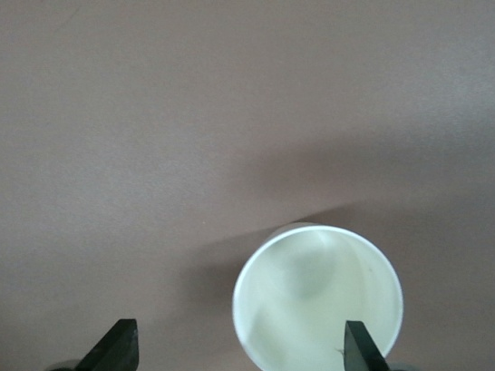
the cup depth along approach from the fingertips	76 mm.
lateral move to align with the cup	46 mm right.
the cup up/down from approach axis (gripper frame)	9 mm up.
